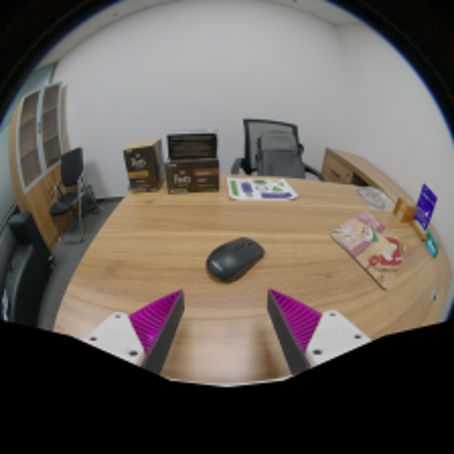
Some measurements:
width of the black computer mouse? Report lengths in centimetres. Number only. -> 5.2
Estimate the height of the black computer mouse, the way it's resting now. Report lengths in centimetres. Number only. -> 3.2
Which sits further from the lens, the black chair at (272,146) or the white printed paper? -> black chair
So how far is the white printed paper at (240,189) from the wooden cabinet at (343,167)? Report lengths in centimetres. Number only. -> 99.0
